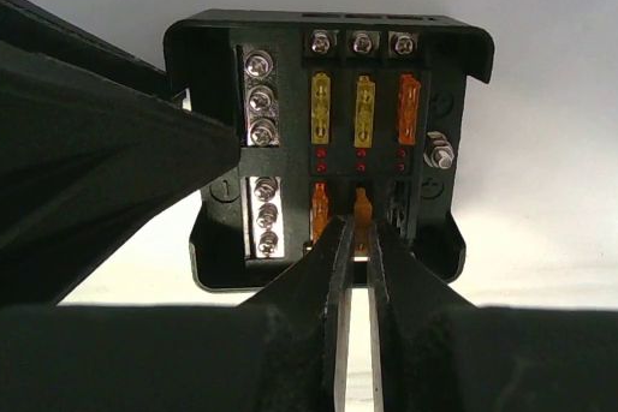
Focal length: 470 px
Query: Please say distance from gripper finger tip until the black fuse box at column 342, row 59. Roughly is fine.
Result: The black fuse box at column 342, row 59 is 5 cm away.
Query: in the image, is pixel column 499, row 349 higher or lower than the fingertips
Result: Pixel column 499, row 349 is lower in the image.
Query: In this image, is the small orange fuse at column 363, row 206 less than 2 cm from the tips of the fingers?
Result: Yes.
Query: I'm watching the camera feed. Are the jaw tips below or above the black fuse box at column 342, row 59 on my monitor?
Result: The jaw tips appear below the black fuse box at column 342, row 59 in the image.
